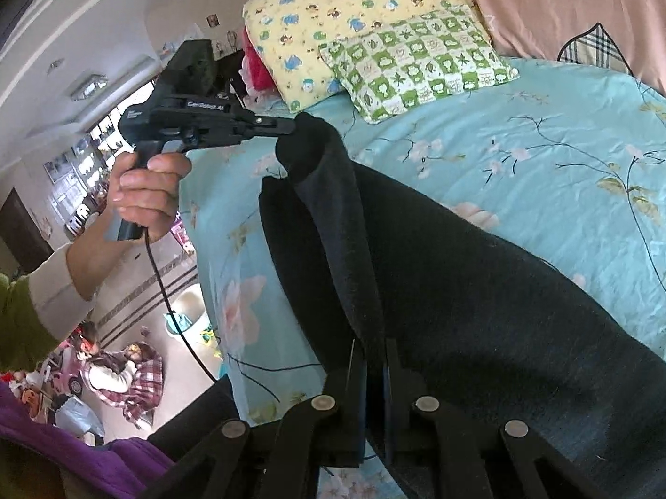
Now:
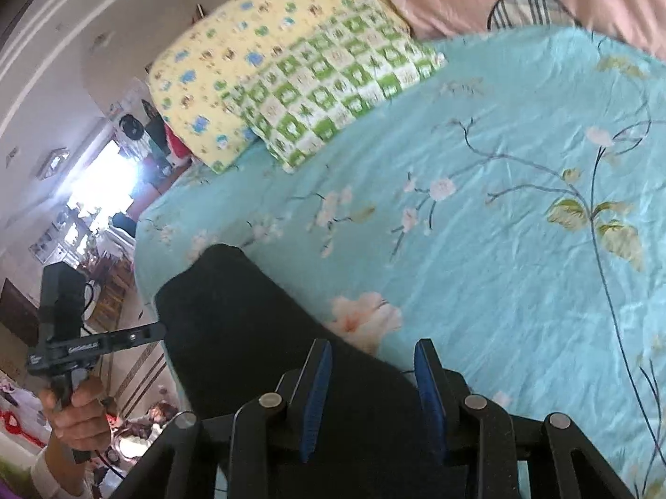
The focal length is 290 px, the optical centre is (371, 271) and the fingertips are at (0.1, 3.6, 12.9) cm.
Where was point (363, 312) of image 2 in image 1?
[463, 213]
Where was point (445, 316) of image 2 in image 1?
[531, 224]
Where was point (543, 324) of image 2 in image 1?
[600, 240]
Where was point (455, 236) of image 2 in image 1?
[533, 182]
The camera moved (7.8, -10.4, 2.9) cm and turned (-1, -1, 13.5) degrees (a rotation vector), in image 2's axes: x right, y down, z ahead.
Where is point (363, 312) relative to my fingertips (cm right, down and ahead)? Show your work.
Match in image 1: (463, 213)
Lens distortion: small
Corrected for the turn = (463, 213) rotated by (1, 1, -13.5) degrees = (452, 187)
Parallax in y = 187 - 312 = -125 px
Pixels from centre = 187 - 271 = -84 px
Depth = (focal length * move down - pixels from centre * move ahead) / parallax = (290 * (-10.4) - (-84) * 2.9) / (-125) = (-3016 - (-243.6)) / (-125) = -2772.4 / (-125) = 22.2 cm
Right of the camera = (x - centre x) * depth / focal length = (363 - 371) * 22.2 / 290 = -0.6 cm
Down from the camera = (y - centre y) * depth / focal length = (312 - 271) * 22.2 / 290 = 3.1 cm
Offset = (right, down, depth) - fingertips = (-0.6, 3.1, 22.2) - (0.1, 3.6, 12.9) = (-0.7, -0.5, 9.3) cm
Between the fingers? no
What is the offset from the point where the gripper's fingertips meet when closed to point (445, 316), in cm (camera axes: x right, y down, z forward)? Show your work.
Match in image 1: (531, 224)
Lens distortion: too large to triangulate
Depth by eye: about 18.5 cm
Right of the camera: about 4.9 cm
Down from the camera: about 2.9 cm
Offset = (right, down, depth) - fingertips = (4.9, 2.9, 18.5) - (0.1, 3.6, 12.9) = (4.8, -0.7, 5.6) cm
Between the fingers? no
